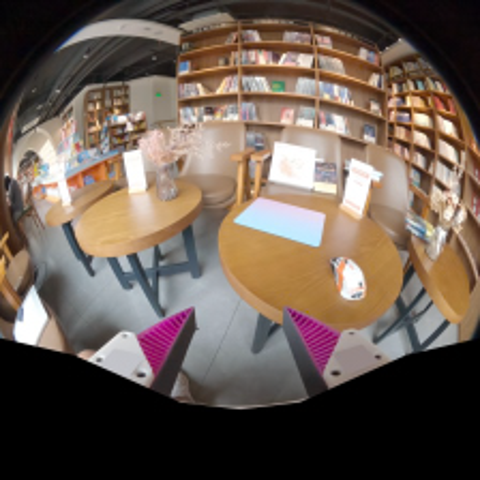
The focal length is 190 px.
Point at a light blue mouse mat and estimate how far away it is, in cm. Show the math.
Pixel: (279, 221)
Edge pixels: (246, 209), (322, 231)
Size in the image = sqrt((322 - 246)^2 + (231 - 209)^2) = 79 px
Physical size: about 26.2 cm
Distance from the camera = focal length * physical size / size in the image = 190 * 26.2 / 79 = 63.0 cm
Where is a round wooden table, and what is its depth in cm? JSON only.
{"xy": [268, 268], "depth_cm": 41.5}
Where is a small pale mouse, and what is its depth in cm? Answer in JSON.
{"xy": [348, 277], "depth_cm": 34.2}
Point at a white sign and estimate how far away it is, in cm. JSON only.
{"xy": [136, 170], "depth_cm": 73.6}
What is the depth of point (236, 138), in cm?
122.0
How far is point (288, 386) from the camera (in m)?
0.574
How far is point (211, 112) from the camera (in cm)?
194.7
